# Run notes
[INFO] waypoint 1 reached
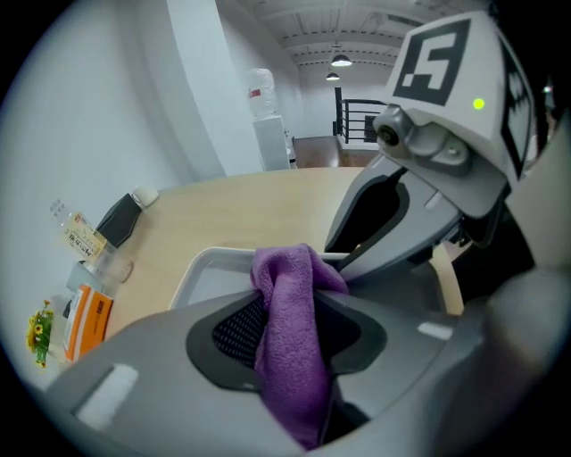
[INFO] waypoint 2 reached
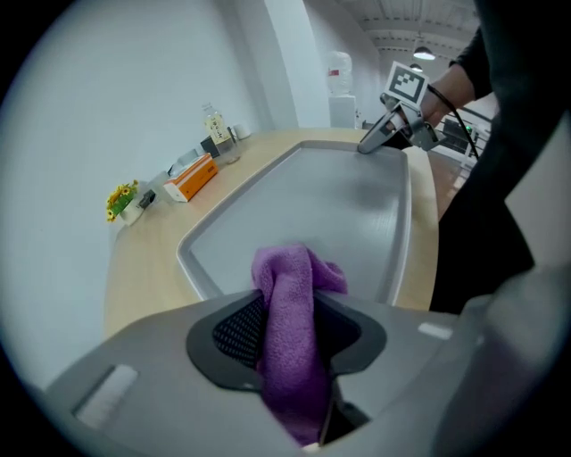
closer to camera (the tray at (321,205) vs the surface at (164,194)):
the tray at (321,205)
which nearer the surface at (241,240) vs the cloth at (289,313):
the cloth at (289,313)
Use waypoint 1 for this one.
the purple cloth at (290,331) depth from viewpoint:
6.1 cm
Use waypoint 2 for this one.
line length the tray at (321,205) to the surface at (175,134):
87.0 cm
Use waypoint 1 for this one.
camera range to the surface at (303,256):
9.4 cm
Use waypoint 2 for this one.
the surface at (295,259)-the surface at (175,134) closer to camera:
the surface at (295,259)
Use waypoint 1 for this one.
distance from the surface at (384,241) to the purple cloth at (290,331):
7.7 cm
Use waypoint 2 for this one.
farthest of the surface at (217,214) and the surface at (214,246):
the surface at (217,214)
